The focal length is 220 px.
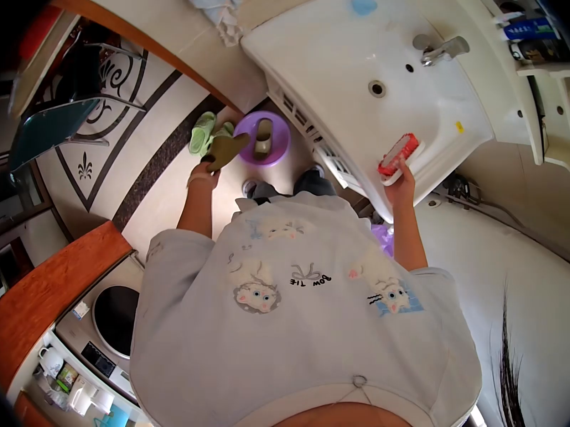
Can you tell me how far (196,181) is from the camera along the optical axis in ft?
1.529

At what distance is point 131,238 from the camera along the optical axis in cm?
141.4

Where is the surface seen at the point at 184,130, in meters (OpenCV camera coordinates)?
(-0.632, -0.526, 1.191)

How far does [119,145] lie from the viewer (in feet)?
3.887

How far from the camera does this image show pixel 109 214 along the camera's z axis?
4.345 feet

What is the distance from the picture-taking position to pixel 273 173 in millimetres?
1236

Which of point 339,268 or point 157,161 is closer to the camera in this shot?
point 339,268

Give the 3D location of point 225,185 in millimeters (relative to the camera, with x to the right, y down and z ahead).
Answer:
(-377, -180, 1354)

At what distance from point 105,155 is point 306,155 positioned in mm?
1496

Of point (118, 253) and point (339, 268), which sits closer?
point (339, 268)

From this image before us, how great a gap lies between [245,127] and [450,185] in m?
1.022

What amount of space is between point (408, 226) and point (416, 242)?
1.51 inches

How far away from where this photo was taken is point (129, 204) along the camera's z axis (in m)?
1.336

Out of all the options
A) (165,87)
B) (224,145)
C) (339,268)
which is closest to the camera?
(339,268)

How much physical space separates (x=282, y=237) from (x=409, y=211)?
0.303 m

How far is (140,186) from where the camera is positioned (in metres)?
1.300

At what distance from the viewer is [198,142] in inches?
46.72

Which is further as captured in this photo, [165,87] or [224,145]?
[165,87]

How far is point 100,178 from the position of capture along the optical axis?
4.038ft

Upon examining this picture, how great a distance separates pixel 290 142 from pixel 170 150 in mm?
772

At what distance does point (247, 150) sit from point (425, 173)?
0.902 meters

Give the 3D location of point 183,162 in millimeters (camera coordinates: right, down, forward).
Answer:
(-642, -329, 1249)

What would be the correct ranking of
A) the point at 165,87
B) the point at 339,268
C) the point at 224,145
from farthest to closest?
the point at 165,87 → the point at 224,145 → the point at 339,268
